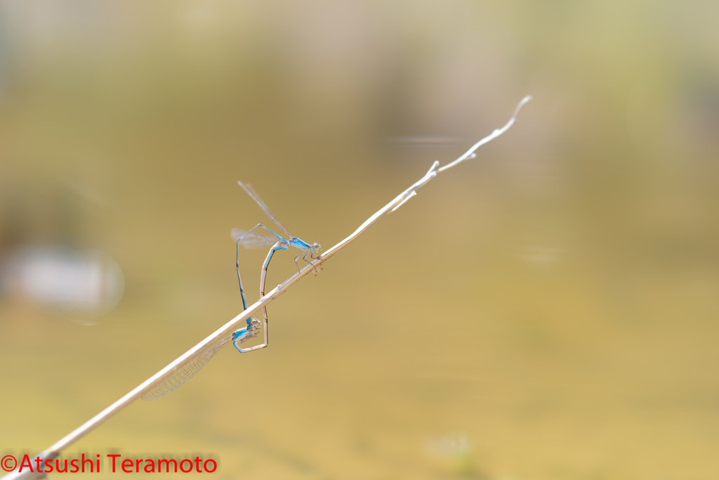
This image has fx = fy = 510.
> Estimate the true distance between the dry plant stem near x=265, y=298 and the mating damselfly pair near x=252, y=323. Measure in millimetres.
7
> What's the z-distance of the mating damselfly pair from the camera, in millimetres?
105
> What's the camera's distance to the dry plant stem, in millimetres?
102
